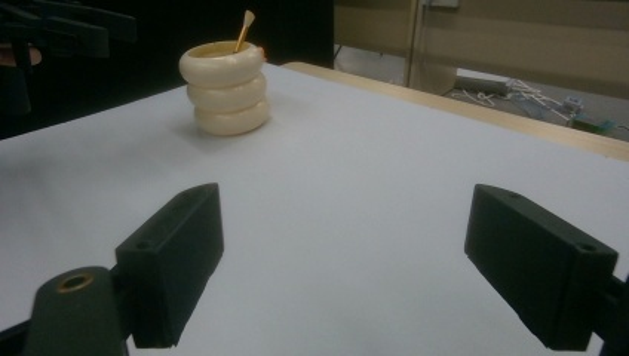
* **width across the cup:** 98 millimetres.
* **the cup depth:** 367 millimetres.
